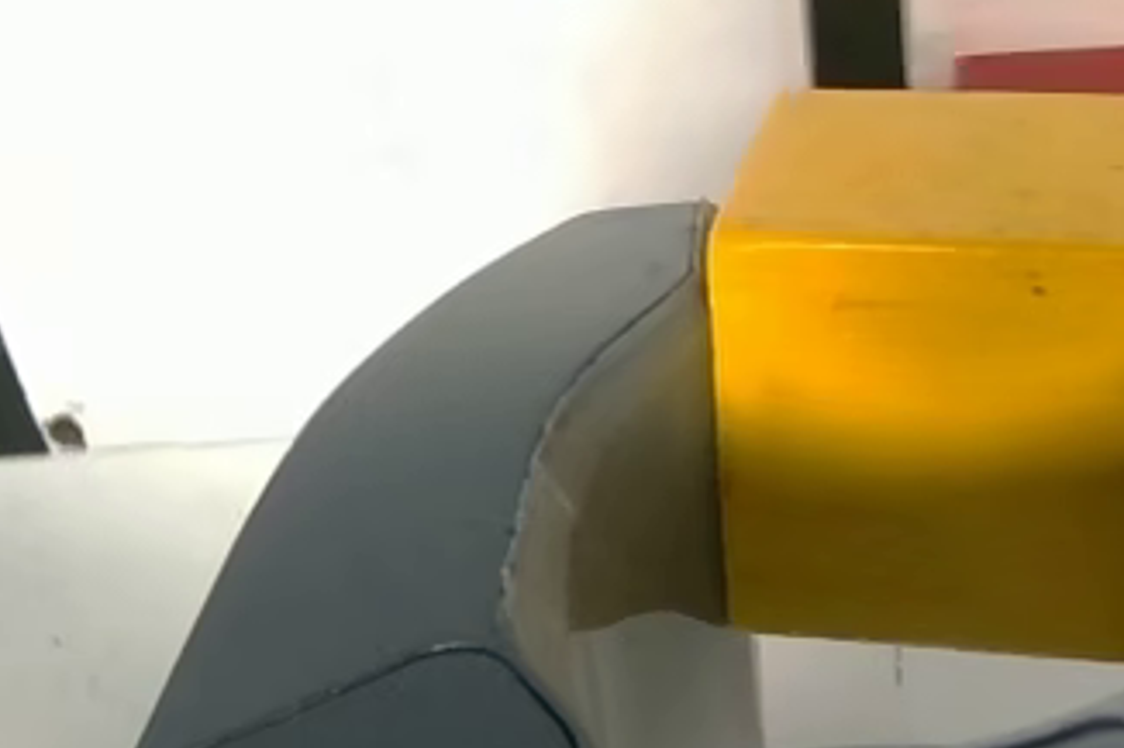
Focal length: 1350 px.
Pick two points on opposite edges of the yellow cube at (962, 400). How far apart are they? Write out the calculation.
Real size ≈ 5.1 cm
Edges: (952, 646), (976, 95)
Apparent size = √((976 − 952)² + (646 − 95)²) = 552 px
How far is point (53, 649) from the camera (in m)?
0.313
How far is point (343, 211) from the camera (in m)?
0.262
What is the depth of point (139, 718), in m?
0.323
